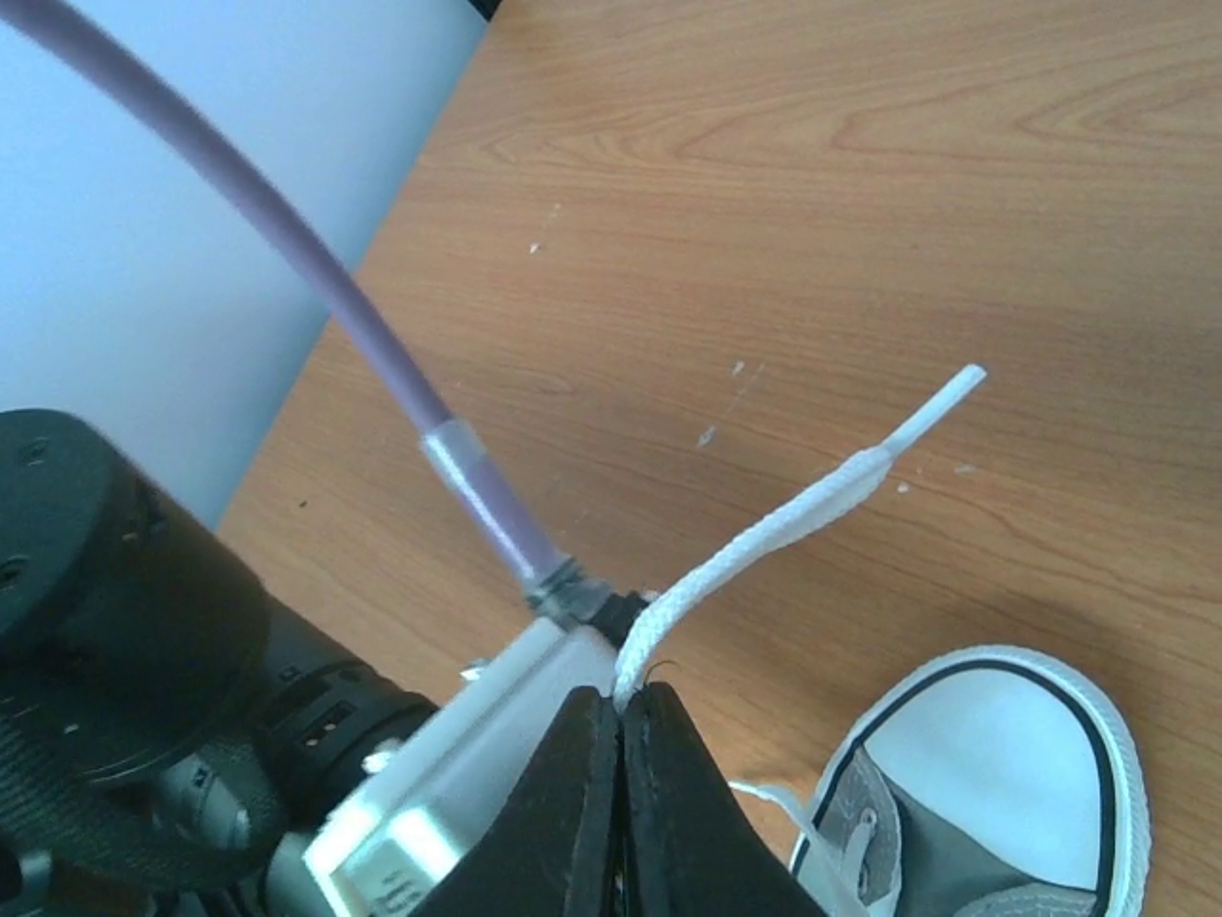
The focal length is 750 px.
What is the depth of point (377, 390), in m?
0.563
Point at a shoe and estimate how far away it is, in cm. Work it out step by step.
Location: (982, 793)
Opposite edges: (821, 781), (1142, 781)
Size in the image = 1142 - 821 = 321 px
Actual size ≈ 9.2 cm
Depth = focal length · actual size / size in the image = 750 · 9.2 / 321 = 21.5 cm
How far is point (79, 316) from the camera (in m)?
0.565
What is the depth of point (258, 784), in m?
0.164
